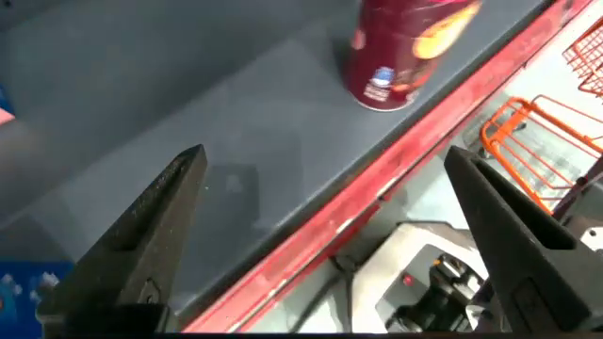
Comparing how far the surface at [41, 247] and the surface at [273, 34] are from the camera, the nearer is the surface at [41, 247].
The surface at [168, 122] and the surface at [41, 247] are 11.9 centimeters apart.
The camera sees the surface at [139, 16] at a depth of 26.0 centimeters.
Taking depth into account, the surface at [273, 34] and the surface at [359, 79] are 9.3 centimeters apart.
